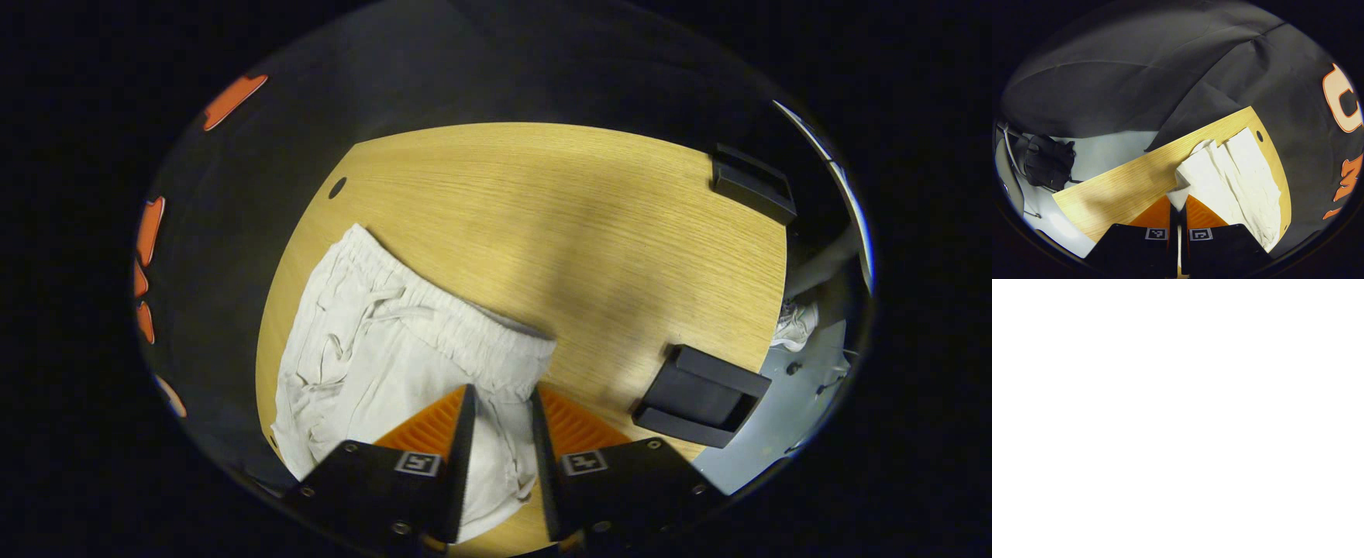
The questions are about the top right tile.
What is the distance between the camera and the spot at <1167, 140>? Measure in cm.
85 cm
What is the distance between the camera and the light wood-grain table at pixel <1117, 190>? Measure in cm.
13 cm
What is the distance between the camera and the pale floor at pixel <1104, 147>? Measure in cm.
79 cm
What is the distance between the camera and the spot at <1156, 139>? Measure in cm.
84 cm
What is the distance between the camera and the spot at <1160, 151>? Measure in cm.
19 cm
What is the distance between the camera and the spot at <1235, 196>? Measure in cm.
23 cm
